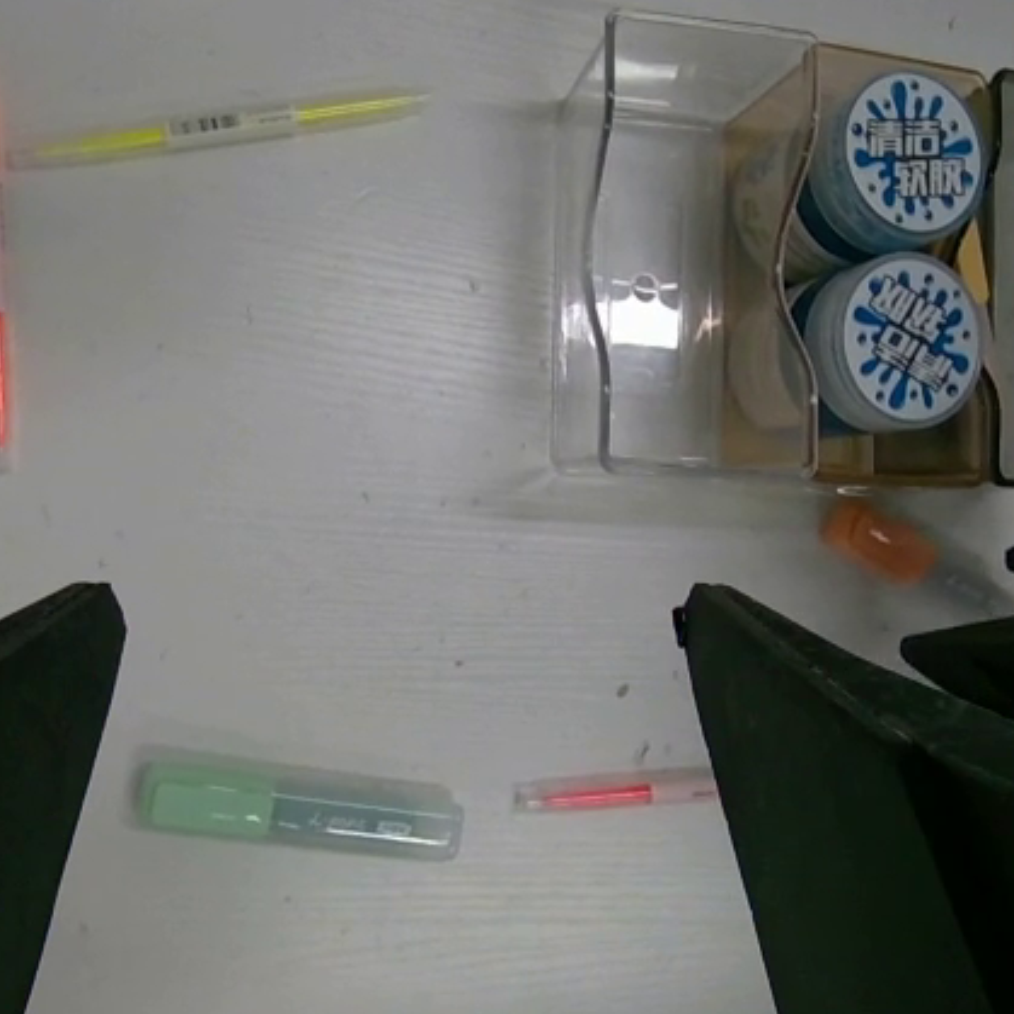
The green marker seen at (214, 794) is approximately 26mm in width.
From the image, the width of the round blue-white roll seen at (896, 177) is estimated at 70mm.
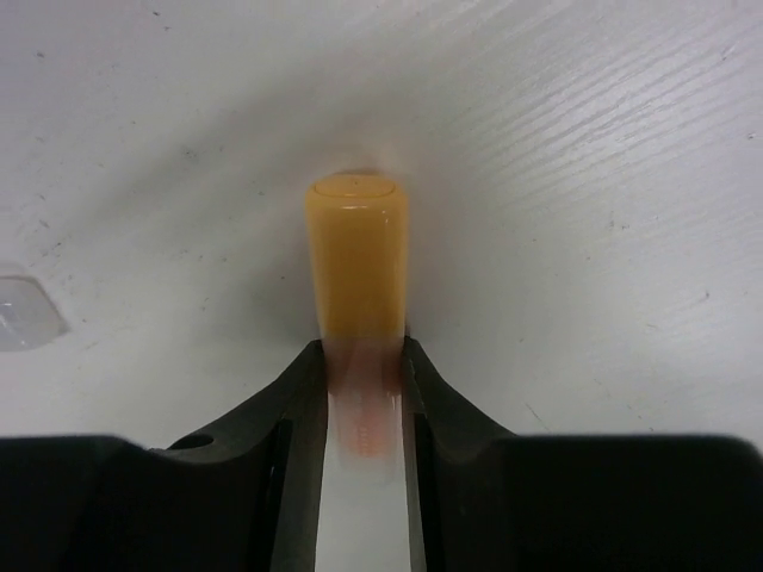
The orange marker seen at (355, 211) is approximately 24mm in width.
